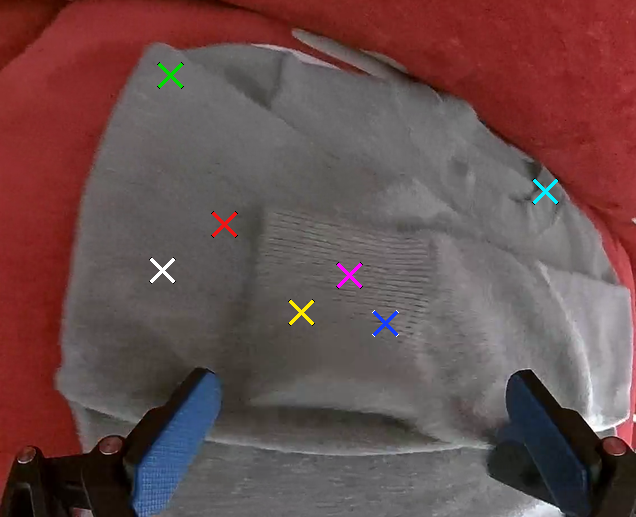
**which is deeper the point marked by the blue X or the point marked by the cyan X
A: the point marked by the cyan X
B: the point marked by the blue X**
A: the point marked by the cyan X

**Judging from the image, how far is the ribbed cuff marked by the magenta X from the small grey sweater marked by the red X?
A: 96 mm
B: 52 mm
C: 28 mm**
B: 52 mm

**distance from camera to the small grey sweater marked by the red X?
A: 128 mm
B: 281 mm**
A: 128 mm

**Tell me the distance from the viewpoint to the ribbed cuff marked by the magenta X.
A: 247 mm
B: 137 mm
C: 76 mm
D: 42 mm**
B: 137 mm

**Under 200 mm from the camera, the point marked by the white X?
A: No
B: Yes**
B: Yes

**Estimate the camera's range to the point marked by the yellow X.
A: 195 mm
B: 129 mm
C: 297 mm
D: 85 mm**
B: 129 mm

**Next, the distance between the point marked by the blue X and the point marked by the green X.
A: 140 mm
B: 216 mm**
A: 140 mm

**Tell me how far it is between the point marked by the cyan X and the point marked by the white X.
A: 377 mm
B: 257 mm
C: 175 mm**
B: 257 mm

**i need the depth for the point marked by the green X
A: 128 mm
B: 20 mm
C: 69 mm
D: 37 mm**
A: 128 mm

